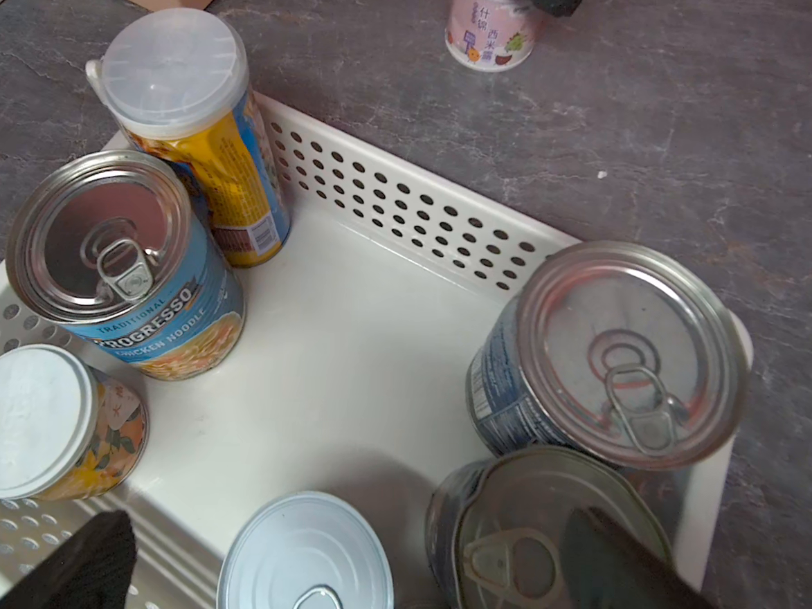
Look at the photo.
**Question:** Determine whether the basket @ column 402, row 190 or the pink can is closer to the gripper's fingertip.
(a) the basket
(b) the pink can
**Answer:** (a) the basket

